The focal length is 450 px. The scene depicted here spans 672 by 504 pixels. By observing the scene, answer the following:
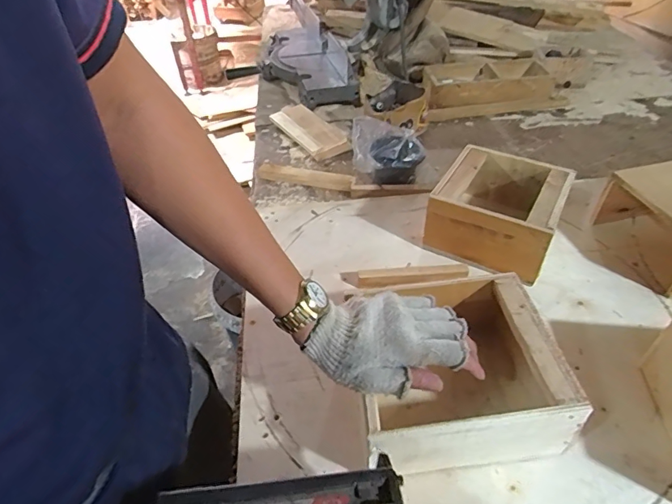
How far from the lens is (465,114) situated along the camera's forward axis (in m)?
1.055

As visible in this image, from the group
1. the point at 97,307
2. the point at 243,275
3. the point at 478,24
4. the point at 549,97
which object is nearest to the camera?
the point at 97,307

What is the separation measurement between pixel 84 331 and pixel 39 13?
0.612ft

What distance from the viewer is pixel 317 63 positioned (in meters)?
1.232

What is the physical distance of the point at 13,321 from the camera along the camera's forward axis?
258mm

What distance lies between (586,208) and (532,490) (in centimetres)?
47.4

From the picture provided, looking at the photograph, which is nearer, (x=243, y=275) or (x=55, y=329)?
(x=55, y=329)

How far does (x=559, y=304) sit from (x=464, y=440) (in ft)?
0.952

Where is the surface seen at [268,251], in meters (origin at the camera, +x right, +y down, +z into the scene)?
(-0.063, -0.001, 0.419)

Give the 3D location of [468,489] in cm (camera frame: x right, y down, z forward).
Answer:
(13.3, 23.8, 45.1)

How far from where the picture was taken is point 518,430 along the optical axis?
0.415 m

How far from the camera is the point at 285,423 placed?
0.507 m

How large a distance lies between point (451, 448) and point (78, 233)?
14.10 inches

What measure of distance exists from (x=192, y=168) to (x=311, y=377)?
29.5 centimetres

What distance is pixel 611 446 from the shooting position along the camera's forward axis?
47.4cm

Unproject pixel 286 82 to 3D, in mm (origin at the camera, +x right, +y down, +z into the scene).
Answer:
(-128, -443, 1181)

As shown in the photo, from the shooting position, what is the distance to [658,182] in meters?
0.621

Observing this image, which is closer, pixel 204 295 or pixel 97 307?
pixel 97 307

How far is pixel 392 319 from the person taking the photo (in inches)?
16.83

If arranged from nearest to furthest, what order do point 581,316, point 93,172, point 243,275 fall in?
point 93,172, point 243,275, point 581,316

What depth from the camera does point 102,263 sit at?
0.978 feet

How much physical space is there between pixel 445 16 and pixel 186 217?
1171 millimetres

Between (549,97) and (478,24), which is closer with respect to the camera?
(549,97)
